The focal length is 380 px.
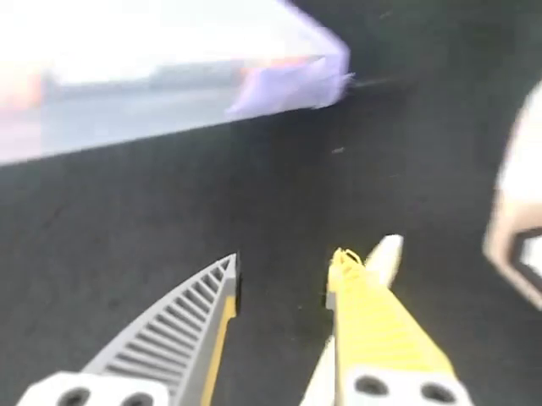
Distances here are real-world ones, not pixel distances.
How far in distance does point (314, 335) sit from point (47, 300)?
0.151 metres

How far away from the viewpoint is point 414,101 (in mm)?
185

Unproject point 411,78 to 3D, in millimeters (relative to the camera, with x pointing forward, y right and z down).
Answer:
(188, 72, -58)

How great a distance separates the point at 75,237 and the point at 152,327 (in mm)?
149

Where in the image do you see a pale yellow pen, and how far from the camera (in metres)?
(385, 253), 0.169 metres

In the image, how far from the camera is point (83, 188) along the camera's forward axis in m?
0.226

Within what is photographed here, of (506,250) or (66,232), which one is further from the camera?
(66,232)

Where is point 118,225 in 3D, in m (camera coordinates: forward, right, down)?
(0.215, -0.079, 0.015)

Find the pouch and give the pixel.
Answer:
[170, 85]

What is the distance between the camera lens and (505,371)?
0.506ft

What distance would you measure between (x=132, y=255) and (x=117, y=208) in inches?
1.13

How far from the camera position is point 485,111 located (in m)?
0.176

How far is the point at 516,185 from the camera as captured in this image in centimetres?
16.1

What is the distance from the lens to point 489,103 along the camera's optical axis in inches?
6.96

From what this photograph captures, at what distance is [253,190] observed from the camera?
198 millimetres

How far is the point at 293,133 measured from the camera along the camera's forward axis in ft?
0.650

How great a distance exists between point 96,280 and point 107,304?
0.015 meters
